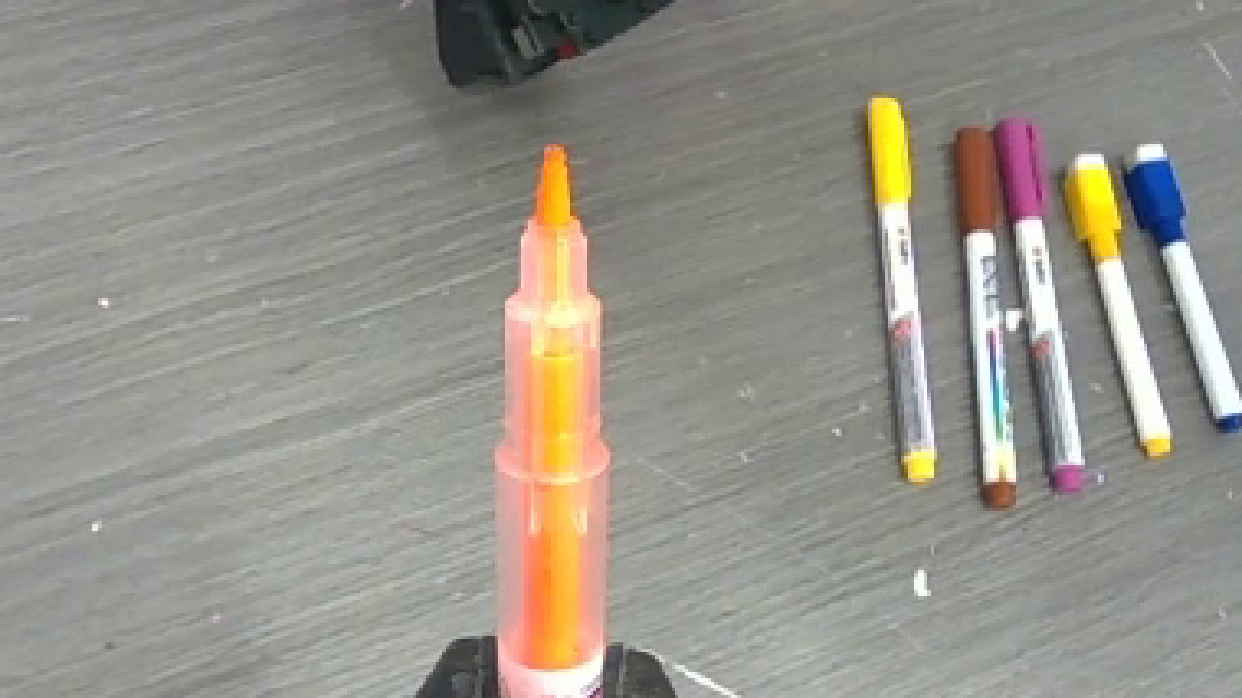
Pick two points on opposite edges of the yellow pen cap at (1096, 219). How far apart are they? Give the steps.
Physical size ≈ 4.0 cm
Edge pixels: (1084, 155), (1105, 261)
Size in the image = √((1105 − 1084)² + (261 − 155)²) = 108 px
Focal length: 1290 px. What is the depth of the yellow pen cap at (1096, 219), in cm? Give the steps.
Depth = focal length × physical size ÷ size in the image = 1290 × 4.0 ÷ 108 = 47.8 cm
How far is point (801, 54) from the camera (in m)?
0.47
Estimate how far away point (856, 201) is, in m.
0.46
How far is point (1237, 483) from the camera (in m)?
0.45
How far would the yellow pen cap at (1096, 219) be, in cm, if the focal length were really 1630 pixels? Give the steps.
Depth = focal length × physical size ÷ size in the image = 1630 × 4.0 ÷ 108 = 60.4 cm
